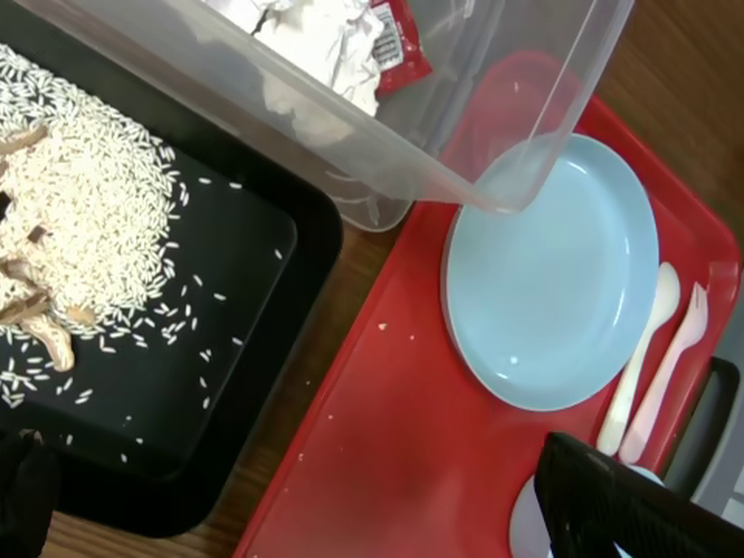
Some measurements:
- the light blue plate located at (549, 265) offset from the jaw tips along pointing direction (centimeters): 25
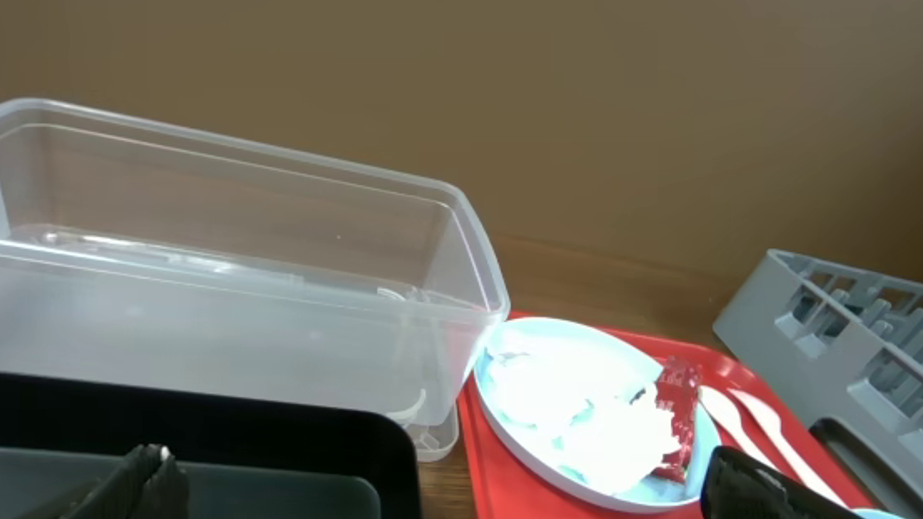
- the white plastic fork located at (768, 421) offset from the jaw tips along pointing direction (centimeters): 28
